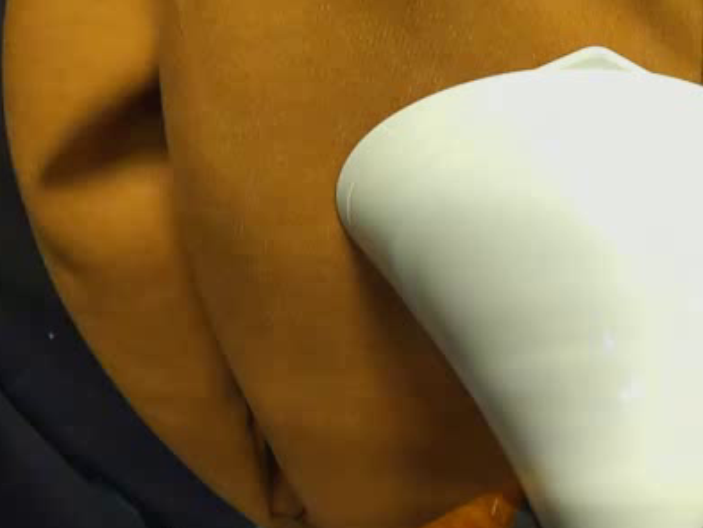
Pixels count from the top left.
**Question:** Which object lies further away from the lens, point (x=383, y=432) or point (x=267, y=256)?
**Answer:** Point (x=383, y=432).

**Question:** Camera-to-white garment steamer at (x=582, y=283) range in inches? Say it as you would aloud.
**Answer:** Four inches.

